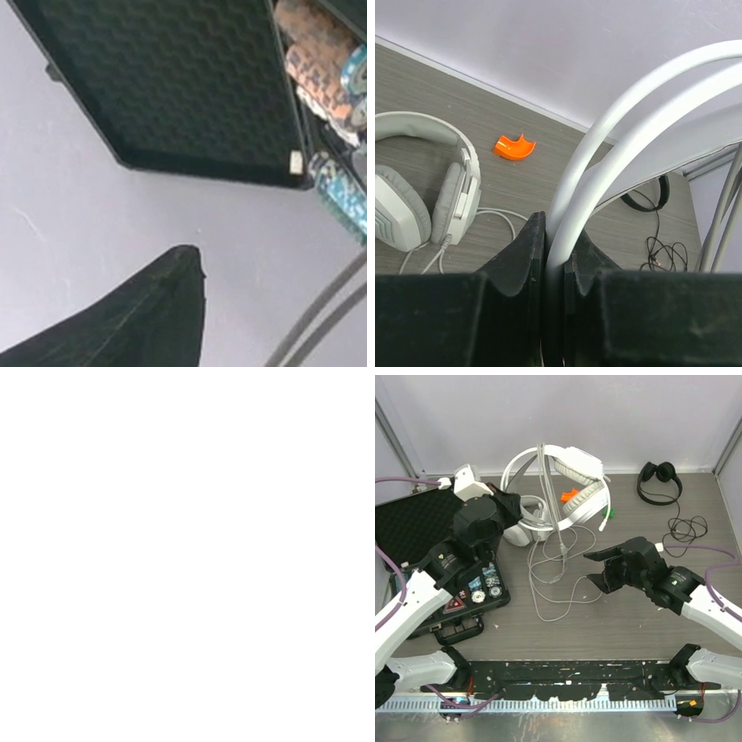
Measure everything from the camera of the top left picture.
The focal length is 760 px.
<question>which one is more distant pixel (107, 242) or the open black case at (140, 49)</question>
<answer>pixel (107, 242)</answer>
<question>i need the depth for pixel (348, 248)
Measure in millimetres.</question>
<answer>approx. 808 mm</answer>
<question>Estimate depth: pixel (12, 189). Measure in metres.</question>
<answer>approx. 0.833 m</answer>
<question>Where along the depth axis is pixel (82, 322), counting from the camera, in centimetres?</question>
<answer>approx. 11.1 cm</answer>
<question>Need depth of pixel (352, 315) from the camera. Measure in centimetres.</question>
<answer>approx. 79.5 cm</answer>
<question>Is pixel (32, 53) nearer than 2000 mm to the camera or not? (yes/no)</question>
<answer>yes</answer>
